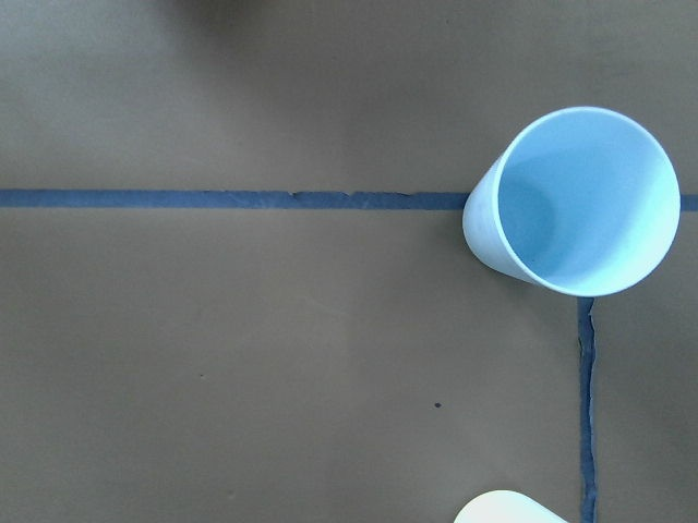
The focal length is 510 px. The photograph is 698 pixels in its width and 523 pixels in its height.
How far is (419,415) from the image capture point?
0.890ft

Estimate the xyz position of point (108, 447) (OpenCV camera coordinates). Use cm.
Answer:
(-12.5, 9.5, 26.2)

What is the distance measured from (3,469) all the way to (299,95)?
24.8cm

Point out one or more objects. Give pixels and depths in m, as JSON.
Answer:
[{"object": "blue cup", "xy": [578, 202], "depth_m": 0.255}]

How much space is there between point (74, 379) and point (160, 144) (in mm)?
131

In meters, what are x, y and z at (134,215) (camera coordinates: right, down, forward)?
(-0.113, -0.026, 0.267)

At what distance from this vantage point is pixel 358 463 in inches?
10.57

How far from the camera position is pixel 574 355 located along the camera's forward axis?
0.277 metres

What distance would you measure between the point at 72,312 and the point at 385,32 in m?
0.224

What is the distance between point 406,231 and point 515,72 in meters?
0.108

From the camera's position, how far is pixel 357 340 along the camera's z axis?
27.1cm

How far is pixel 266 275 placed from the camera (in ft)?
0.885

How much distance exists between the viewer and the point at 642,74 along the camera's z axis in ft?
0.931

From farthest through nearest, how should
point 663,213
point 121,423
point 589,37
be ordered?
point 589,37 > point 121,423 > point 663,213

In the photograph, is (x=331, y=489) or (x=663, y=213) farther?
(x=331, y=489)

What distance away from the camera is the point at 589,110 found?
7.85 inches

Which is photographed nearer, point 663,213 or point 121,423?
point 663,213

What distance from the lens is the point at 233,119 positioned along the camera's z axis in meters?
0.272
